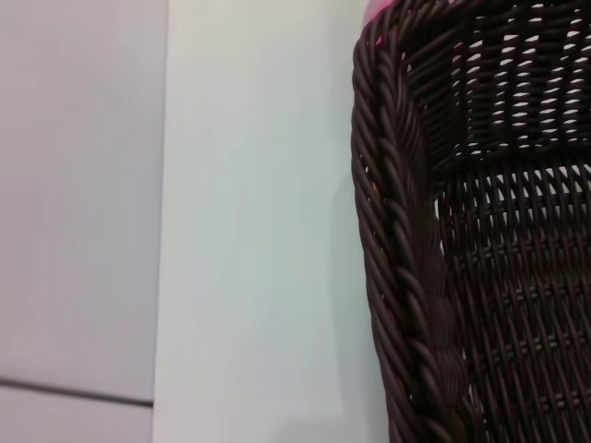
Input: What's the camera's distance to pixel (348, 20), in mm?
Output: 426 millimetres
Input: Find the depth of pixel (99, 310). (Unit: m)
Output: 0.321 metres
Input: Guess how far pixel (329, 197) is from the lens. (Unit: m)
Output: 0.396 metres
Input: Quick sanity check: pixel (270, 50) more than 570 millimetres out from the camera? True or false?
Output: False
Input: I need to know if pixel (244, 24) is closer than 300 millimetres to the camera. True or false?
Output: False
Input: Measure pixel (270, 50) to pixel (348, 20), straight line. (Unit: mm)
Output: 65 millimetres
